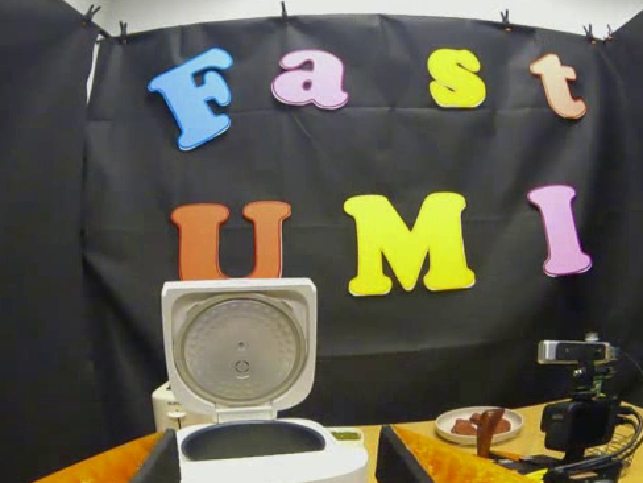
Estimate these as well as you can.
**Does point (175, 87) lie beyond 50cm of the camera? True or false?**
True

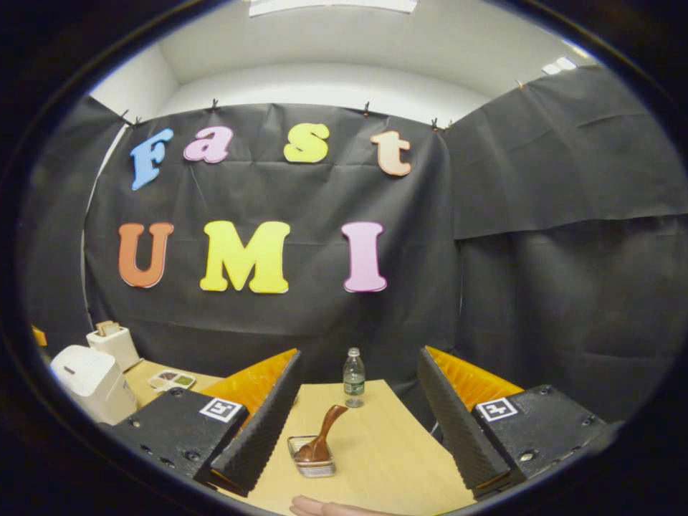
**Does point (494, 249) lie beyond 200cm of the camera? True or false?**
False

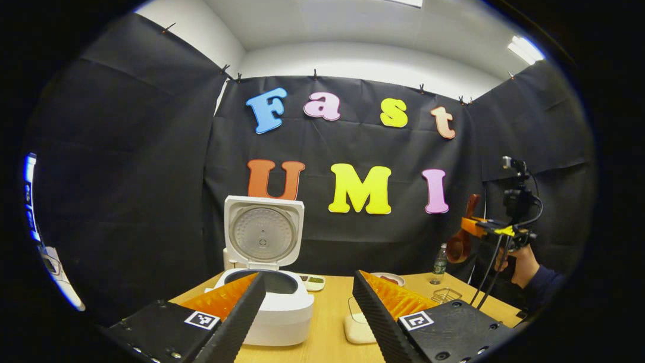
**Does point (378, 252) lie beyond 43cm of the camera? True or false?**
True

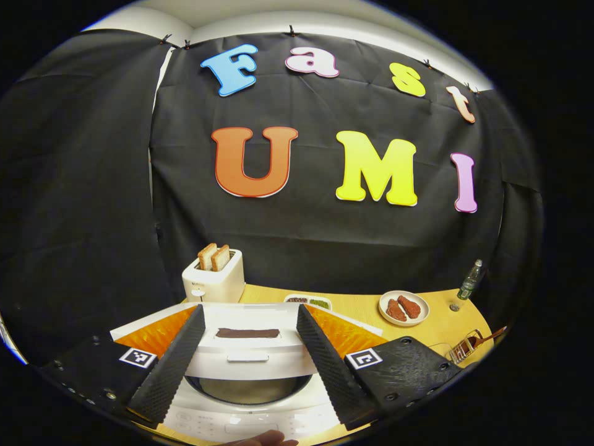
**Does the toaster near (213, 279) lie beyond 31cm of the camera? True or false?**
True

